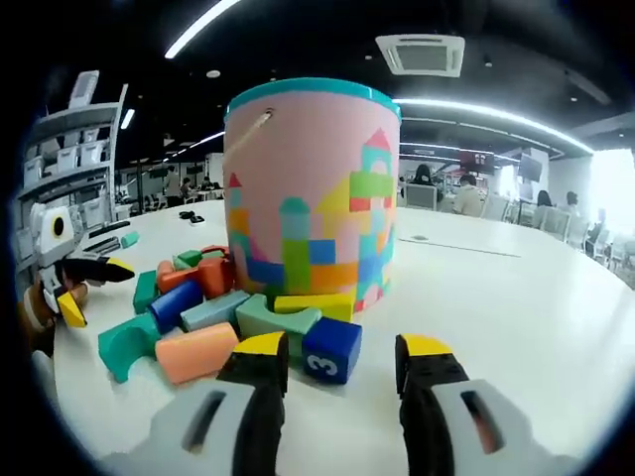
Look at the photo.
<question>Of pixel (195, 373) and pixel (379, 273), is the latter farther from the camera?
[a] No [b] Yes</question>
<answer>b</answer>
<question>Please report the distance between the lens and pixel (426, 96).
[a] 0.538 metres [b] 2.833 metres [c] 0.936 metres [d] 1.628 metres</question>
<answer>b</answer>
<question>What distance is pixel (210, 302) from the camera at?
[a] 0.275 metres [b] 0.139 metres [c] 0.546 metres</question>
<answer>b</answer>
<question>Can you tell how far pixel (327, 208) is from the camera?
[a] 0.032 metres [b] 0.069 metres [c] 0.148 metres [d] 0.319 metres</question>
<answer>c</answer>
